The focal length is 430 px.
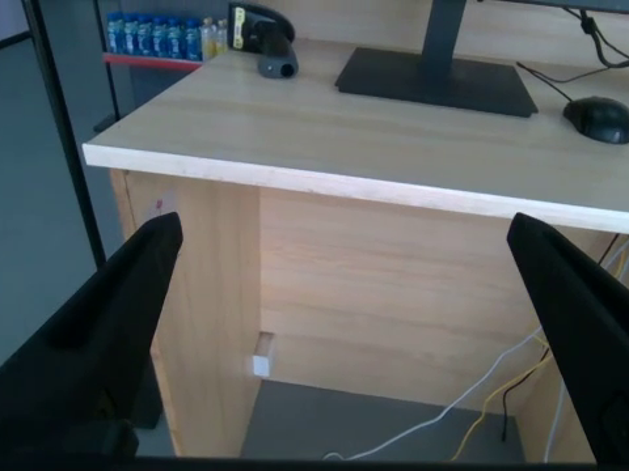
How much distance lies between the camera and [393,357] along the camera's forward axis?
1.14 meters

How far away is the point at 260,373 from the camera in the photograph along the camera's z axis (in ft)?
3.76

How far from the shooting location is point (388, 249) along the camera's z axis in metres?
0.93

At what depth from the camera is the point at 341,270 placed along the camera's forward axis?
98.6cm

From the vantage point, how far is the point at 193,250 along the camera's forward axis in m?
0.56

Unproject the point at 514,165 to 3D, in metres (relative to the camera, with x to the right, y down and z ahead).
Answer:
(0.169, -0.059, 0.362)

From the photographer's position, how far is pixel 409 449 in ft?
3.63

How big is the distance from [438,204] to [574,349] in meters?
0.23

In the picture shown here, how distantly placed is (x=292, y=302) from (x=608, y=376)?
99.9 cm

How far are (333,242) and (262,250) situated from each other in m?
0.17

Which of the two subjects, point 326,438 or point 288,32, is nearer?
point 288,32

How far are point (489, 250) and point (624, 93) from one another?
39.3 cm

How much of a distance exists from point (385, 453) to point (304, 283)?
0.51 m

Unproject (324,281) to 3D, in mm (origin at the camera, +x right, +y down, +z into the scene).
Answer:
(21, 114, 1011)

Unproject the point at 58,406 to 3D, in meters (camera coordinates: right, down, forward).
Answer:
(-0.042, 0.028, 0.068)

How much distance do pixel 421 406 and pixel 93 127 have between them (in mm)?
2125

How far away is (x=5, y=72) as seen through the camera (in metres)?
2.66

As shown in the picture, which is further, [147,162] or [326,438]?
[326,438]

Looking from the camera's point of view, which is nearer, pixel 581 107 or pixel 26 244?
pixel 581 107

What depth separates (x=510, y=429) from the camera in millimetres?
1146

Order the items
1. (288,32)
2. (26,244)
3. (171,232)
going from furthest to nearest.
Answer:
(26,244)
(288,32)
(171,232)

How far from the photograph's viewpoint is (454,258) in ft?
3.04

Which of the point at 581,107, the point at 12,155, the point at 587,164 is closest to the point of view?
the point at 587,164
